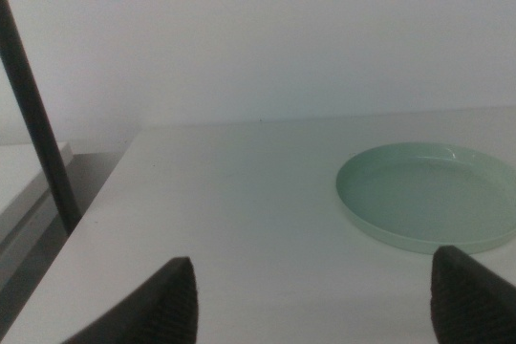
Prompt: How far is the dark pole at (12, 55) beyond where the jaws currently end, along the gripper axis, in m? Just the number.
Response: 0.259

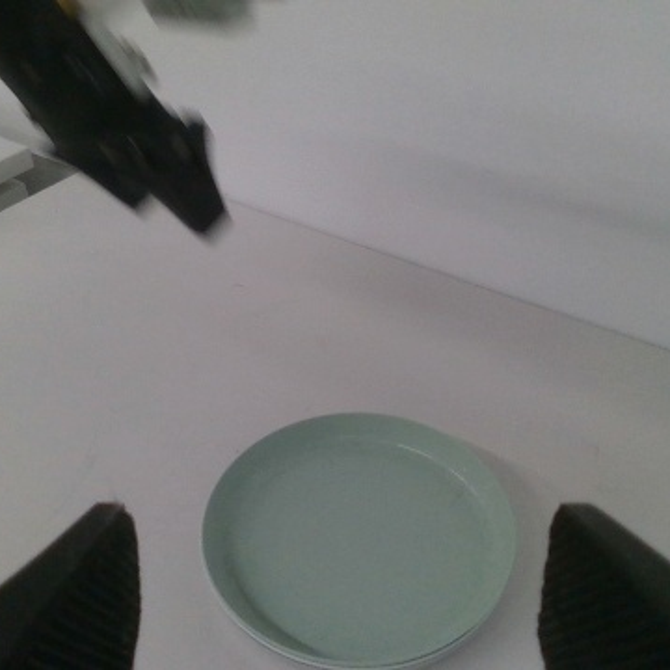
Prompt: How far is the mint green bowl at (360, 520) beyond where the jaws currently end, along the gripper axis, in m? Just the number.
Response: 0.358

